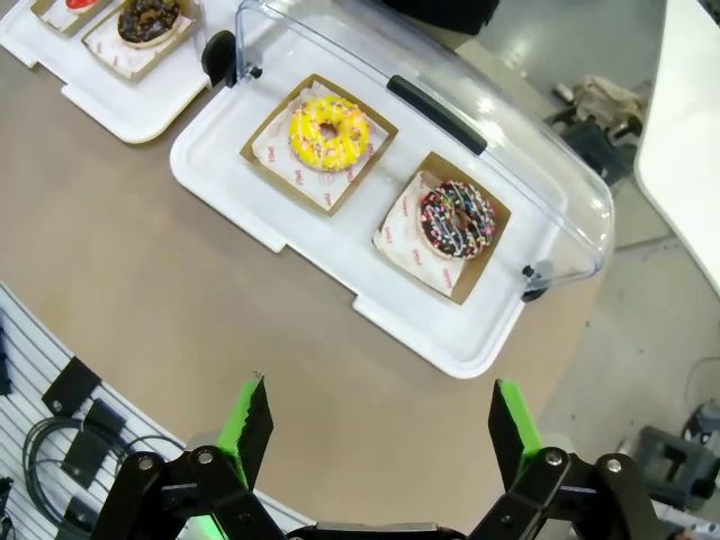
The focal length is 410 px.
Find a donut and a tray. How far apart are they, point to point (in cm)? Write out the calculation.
Donut: pixel (335, 149), depth ≈ 44.9 cm
Tray: pixel (461, 338), depth ≈ 48.1 cm
Gap across the image ≈ 26.5 cm
Depth gap = 48.1 − 44.9 = 3.2 cm
Total distance = √(gap across the image² + depth gap²) = √(26.5² + 3.2²) = 26.7 cm
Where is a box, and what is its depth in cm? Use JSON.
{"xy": [284, 185], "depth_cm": 46.0}
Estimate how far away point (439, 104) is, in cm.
29.8
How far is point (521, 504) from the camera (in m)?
0.07
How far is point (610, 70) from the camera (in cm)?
178.8
